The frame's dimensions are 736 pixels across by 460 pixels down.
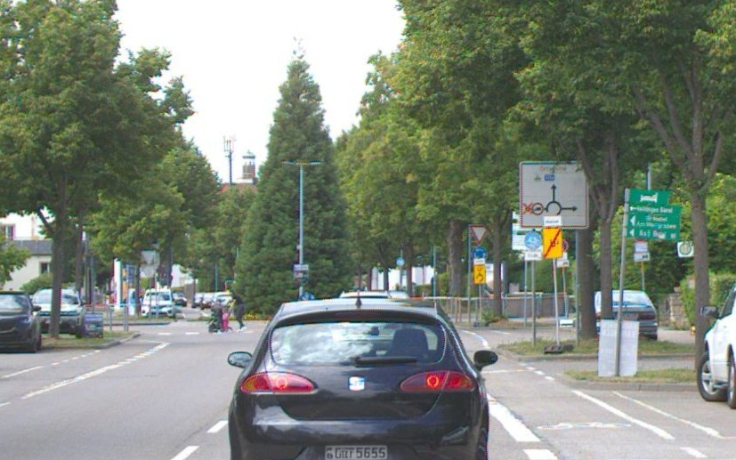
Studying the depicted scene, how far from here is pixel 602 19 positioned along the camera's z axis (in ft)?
147

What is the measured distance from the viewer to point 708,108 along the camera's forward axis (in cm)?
4585

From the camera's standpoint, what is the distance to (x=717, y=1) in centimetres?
4612

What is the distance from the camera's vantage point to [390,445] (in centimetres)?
1908

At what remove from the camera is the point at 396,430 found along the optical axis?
62.7 ft

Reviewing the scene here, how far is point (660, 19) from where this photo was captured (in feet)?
146
